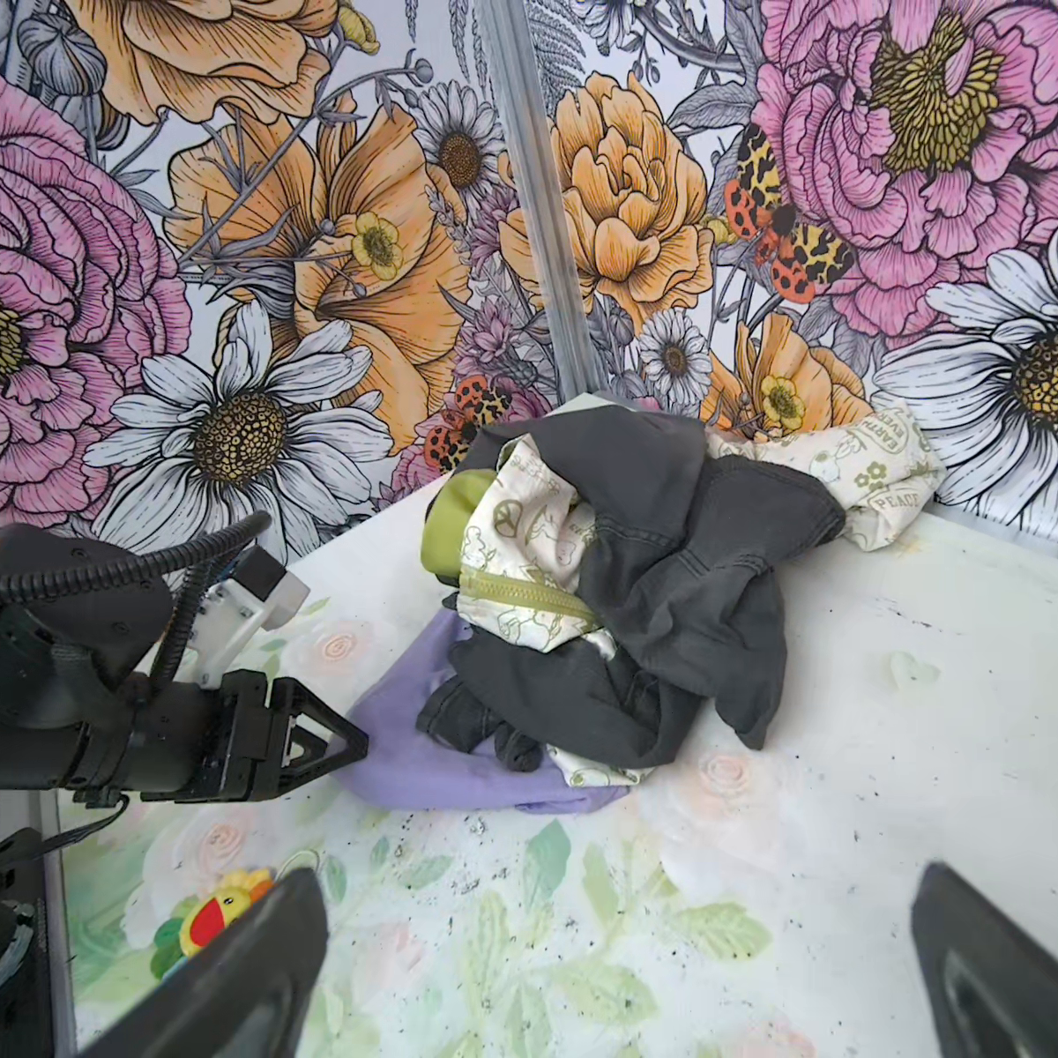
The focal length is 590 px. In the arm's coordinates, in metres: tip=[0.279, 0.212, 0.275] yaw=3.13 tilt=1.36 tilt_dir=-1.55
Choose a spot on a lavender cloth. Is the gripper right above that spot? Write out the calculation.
Lavender cloth: at (413, 773)
Where the gripper would land: below the picture
Offset right in the picture ~ -0.182 m
Offset up in the picture ~ 0.195 m
Picture right, in the arm's axes = (cos(yaw), sin(yaw)) = (cos(3.13), sin(3.13)) = (-1.000, 0.012)
Picture up, in the arm's axes = (-sin(yaw), cos(yaw)) = (-0.012, -1.000)
Move = offset right * picture right + offset up * picture up = -0.182 * (-1.000, 0.012) + 0.195 * (-0.012, -1.000) = (0.180, -0.197) m
Target = tip + move = (0.279, 0.212) + (0.180, -0.197) = (0.459, 0.015) m
Length of the move = sqrt(0.180**2 + (-0.197)**2) = 0.267 m
Lined up (within 0.02 m)? 0.267 >= 0.02, so no
